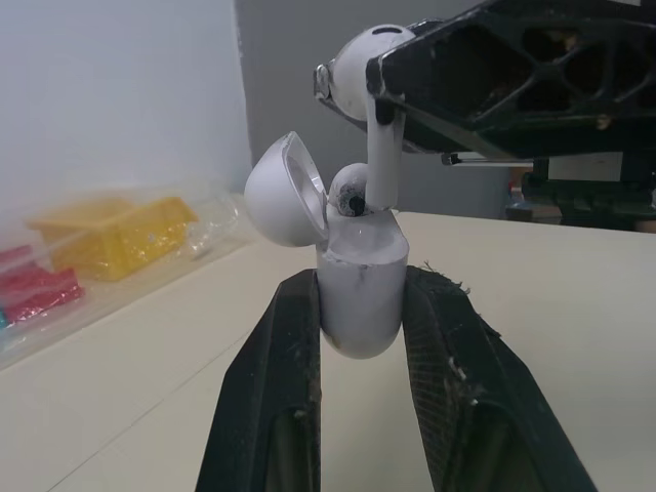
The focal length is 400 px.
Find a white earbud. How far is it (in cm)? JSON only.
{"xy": [354, 77], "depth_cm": 7.6}
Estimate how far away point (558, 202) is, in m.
0.107
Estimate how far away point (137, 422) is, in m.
0.264
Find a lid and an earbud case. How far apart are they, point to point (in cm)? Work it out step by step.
Lid: pixel (286, 190), depth: about 7.8 cm
Earbud case: pixel (360, 282), depth: about 8.2 cm
Gap across the image: about 2.3 cm
Depth gap = 8.2 - 7.8 = 0.4 cm
Distance = sqrt(gap across the image^2 + depth gap^2) = sqrt(2.3^2 + 0.4^2) = 2.3 cm
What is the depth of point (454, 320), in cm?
6.9
